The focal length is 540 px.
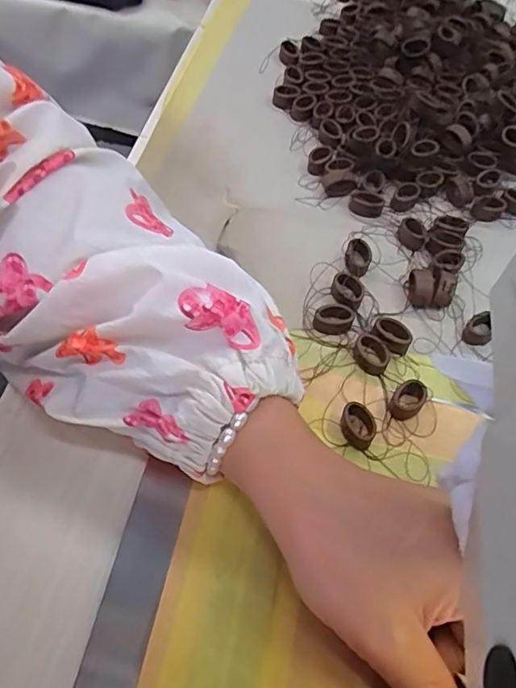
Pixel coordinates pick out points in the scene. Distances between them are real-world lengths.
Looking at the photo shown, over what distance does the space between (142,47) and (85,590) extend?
1.872 feet

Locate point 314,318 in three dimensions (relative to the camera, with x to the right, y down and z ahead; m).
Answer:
(0.030, -0.013, 0.288)

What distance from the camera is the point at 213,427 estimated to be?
0.200m

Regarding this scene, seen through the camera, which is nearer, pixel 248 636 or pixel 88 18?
pixel 248 636

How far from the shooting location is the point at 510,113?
0.394 m

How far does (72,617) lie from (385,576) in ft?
0.404

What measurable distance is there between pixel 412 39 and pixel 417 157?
0.128 meters

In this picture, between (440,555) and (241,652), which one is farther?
(241,652)

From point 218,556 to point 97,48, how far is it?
1.947 feet

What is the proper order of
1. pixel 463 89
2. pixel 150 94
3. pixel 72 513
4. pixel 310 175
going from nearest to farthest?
1. pixel 72 513
2. pixel 310 175
3. pixel 463 89
4. pixel 150 94

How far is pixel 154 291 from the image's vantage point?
19.5cm

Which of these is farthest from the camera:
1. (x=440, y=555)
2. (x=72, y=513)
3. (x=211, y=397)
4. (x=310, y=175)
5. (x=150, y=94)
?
(x=150, y=94)

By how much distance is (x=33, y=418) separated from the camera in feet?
0.833

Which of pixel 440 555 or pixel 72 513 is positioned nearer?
pixel 440 555

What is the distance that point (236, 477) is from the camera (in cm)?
20.8

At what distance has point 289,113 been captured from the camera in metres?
0.394

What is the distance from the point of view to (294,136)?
382 millimetres

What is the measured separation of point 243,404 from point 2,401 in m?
0.130

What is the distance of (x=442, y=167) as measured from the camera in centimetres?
36.5

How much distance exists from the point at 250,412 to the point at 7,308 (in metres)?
0.105

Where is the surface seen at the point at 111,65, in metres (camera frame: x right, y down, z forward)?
(-0.163, -0.311, 0.607)

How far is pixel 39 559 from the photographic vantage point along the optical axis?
8.67 inches

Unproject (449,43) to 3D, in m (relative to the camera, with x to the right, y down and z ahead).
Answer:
(0.152, -0.239, 0.432)
